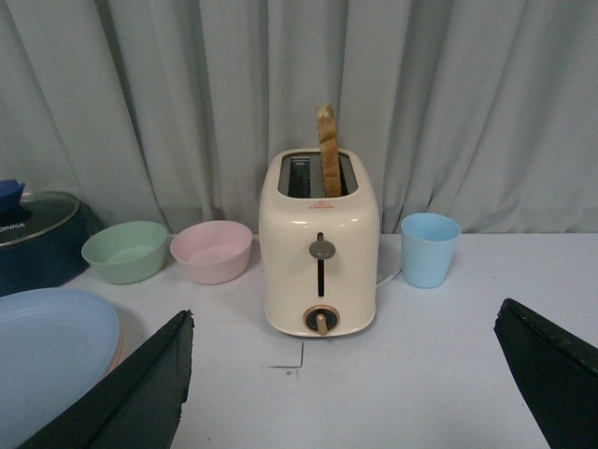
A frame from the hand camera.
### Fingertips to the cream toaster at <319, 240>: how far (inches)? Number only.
10.1

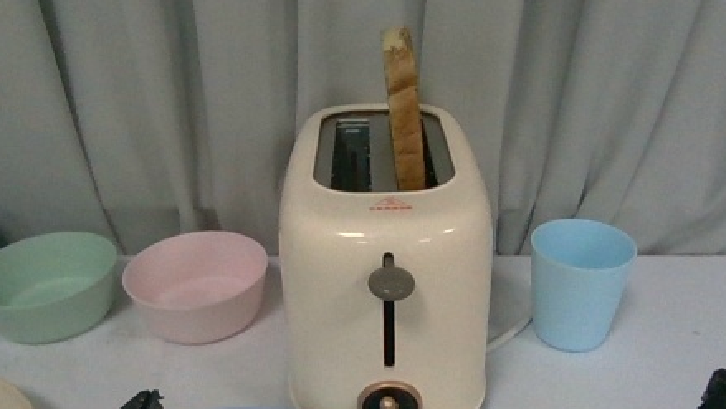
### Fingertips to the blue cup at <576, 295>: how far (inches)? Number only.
16.0

